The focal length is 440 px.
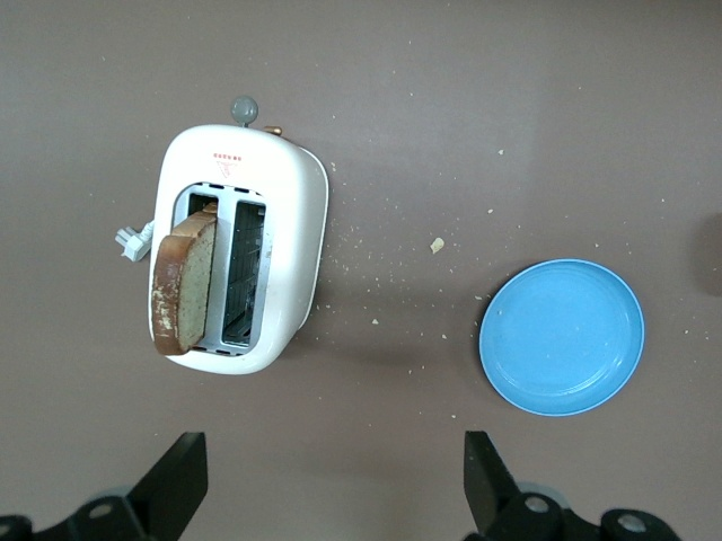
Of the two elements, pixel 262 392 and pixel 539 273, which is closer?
pixel 539 273

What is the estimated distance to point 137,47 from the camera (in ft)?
1.635

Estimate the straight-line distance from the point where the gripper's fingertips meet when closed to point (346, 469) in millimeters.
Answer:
466

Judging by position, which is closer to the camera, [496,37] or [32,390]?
[496,37]

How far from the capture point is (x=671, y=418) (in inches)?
22.12

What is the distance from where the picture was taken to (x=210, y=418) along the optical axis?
0.578 metres

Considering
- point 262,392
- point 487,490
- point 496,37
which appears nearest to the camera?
point 487,490

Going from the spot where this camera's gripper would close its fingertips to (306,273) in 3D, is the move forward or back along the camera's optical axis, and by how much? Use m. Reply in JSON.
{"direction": "forward", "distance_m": 0.277}

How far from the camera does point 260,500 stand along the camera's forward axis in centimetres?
59.8

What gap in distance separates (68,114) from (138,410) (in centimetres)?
38.1

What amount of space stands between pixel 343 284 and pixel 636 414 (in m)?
0.416

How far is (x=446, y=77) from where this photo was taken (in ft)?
1.627

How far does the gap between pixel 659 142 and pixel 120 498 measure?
602 millimetres

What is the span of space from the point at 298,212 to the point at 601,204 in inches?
14.51

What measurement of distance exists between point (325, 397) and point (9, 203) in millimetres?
460

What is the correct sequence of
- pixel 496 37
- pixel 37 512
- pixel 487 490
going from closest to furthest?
pixel 487 490, pixel 496 37, pixel 37 512

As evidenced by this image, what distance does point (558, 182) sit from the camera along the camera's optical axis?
1.684 feet

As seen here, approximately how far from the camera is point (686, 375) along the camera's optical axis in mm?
551

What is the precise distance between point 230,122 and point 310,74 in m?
0.108

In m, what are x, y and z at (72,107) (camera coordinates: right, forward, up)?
(-0.345, 0.512, 0.199)

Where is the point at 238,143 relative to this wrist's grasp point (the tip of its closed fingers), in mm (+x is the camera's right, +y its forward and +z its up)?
(-94, 195, 171)

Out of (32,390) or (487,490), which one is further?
(32,390)

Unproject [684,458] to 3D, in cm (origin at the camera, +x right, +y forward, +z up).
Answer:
(42.1, 57.1, -24.1)

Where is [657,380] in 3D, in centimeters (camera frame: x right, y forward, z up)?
(37.4, 55.3, -13.4)

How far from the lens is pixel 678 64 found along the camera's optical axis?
1.598 feet

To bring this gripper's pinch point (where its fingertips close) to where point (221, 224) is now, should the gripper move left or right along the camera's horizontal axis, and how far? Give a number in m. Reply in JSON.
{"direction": "left", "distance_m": 0.112}

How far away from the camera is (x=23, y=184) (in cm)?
52.9
